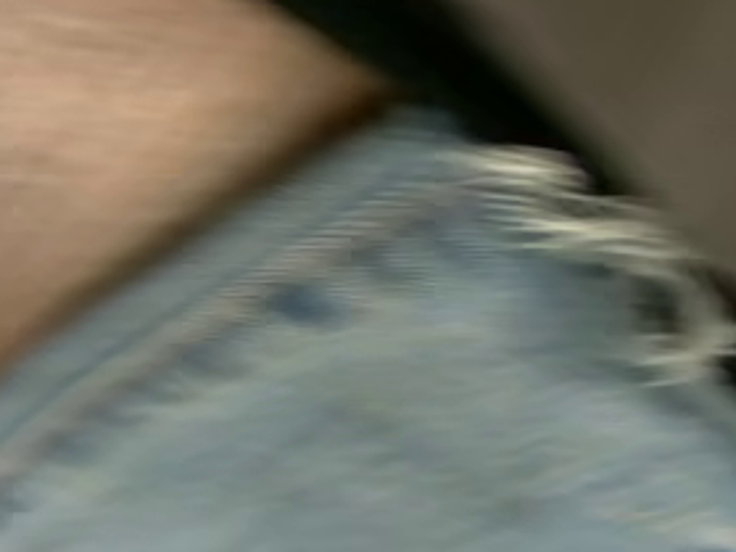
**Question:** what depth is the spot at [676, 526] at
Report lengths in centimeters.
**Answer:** 13.5cm.

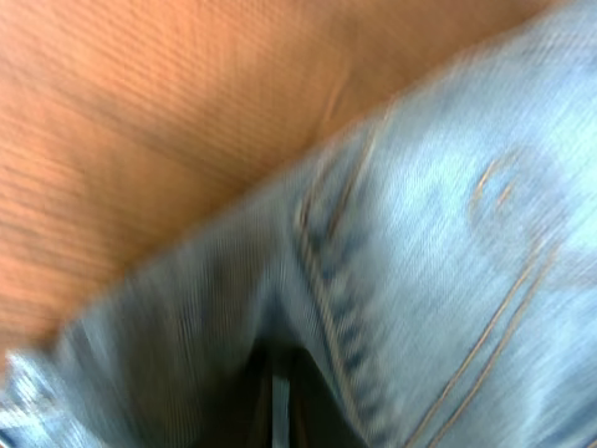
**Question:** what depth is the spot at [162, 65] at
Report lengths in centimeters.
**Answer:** 9.4cm.

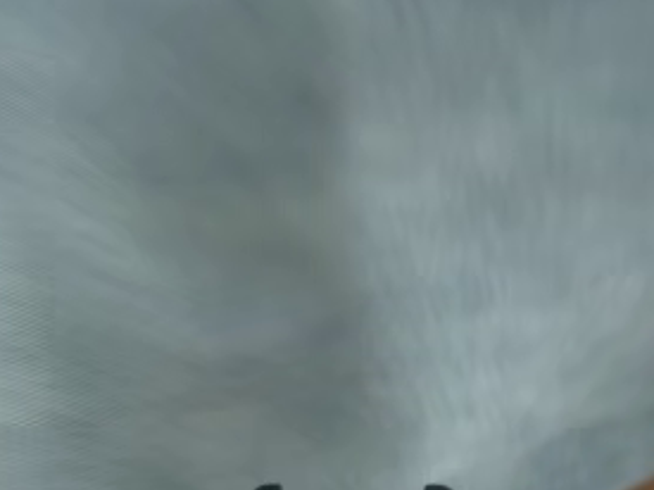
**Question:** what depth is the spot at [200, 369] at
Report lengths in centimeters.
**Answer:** 18.0cm.

